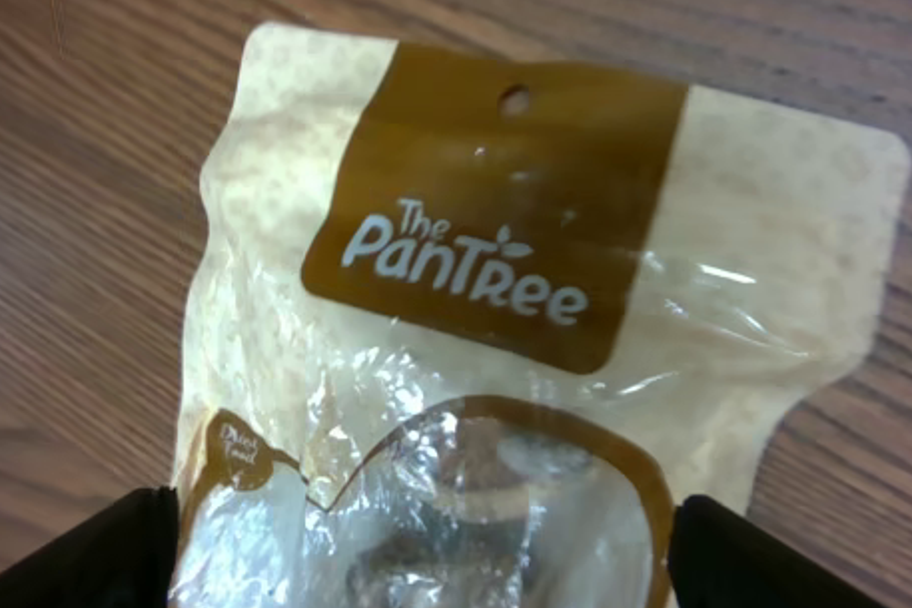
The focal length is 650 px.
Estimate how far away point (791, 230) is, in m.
0.137
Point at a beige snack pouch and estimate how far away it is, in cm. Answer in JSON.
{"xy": [537, 288], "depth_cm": 14.5}
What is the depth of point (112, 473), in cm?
19.6
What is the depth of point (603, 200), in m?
0.145
